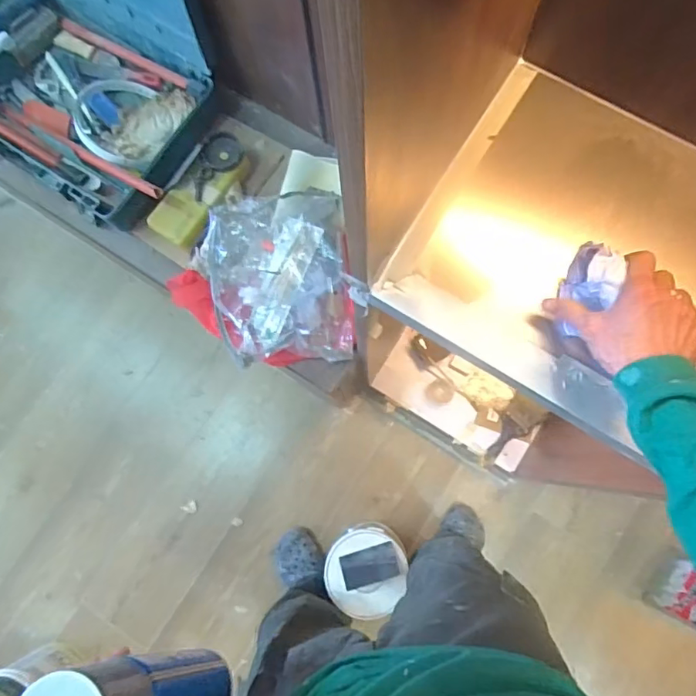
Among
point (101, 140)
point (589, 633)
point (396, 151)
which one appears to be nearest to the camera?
point (396, 151)

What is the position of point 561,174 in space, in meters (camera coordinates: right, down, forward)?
(0.240, -0.196, 0.610)

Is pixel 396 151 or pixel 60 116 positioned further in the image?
pixel 60 116

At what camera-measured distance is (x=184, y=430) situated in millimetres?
1451

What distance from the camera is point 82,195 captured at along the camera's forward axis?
1041 mm

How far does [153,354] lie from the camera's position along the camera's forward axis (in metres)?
1.505

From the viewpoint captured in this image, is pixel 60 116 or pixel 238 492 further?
pixel 238 492

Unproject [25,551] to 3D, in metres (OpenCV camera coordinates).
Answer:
(-0.872, 0.550, 1.466)

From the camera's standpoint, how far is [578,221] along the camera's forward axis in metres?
0.605

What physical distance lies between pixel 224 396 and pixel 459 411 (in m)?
0.620

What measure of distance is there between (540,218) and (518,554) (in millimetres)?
1077

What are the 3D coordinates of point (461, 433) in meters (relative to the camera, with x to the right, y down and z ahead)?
(0.280, 0.211, 1.340)

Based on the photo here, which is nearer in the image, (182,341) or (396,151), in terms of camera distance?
(396,151)

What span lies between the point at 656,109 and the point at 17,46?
4.023ft

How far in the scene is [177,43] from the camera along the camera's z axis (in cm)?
105.2

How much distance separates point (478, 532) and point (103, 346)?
1.131 meters

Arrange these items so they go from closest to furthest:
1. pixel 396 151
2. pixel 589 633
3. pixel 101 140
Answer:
pixel 396 151, pixel 101 140, pixel 589 633

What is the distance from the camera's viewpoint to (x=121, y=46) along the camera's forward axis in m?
1.143

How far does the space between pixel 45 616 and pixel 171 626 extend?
33.8cm

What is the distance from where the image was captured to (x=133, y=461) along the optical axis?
58.24 inches

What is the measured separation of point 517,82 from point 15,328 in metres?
1.508

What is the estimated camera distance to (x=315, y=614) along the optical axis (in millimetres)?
917

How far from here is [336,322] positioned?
39.85 inches
